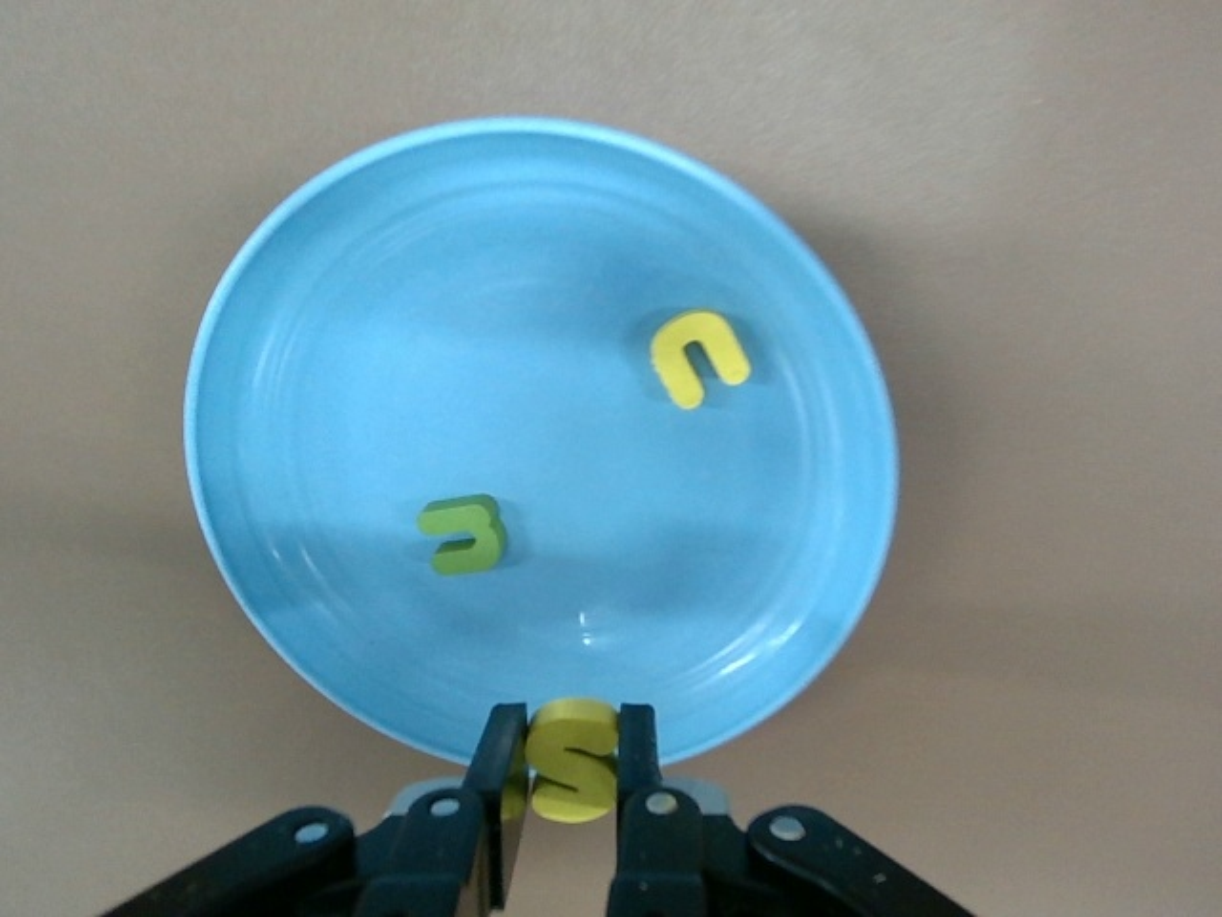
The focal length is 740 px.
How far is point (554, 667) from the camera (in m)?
0.24
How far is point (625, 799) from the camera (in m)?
0.12
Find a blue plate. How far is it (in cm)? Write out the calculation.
Position in the image: (434, 323)
Opposite edges: (186, 439), (894, 439)
Apparent size = 894 - 186 = 708 px
True size ~ 19.1 cm
Distance from the camera = focal length * true size / apparent size = 740 * 19.1 / 708 = 20.0 cm
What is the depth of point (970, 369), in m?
0.21
